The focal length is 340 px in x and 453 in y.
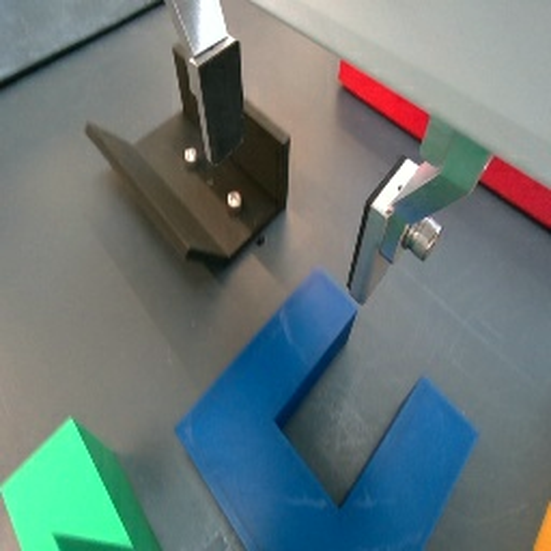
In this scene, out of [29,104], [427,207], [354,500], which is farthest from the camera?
[29,104]

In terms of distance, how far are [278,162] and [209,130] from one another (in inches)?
3.05

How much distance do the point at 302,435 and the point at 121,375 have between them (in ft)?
0.352

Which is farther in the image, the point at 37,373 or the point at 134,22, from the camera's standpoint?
the point at 134,22

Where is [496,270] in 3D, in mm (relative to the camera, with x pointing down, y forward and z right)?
(-2, 227, 154)

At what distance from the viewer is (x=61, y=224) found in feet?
0.801

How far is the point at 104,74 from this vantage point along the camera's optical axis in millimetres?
326

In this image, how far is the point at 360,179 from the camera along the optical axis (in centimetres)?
26.3

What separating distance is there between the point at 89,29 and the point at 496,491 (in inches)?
17.42

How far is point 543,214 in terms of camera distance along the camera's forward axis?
236 mm

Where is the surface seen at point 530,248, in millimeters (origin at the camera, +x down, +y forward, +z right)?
(-14, 234, 184)

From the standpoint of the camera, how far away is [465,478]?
17.2cm

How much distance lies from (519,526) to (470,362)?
0.064 m

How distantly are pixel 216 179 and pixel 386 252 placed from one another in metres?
0.166

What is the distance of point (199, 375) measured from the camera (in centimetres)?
19.6

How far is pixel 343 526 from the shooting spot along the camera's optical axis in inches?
5.38

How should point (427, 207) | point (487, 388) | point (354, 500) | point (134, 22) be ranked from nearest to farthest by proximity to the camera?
point (427, 207), point (354, 500), point (487, 388), point (134, 22)

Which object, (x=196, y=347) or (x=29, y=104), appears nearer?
(x=196, y=347)

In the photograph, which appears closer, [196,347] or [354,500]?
[354,500]

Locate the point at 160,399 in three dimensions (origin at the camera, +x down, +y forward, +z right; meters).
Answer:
(0.053, 0.189, -0.062)

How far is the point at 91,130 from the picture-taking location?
0.233 meters

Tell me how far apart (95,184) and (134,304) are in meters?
0.096

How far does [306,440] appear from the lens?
0.591 ft
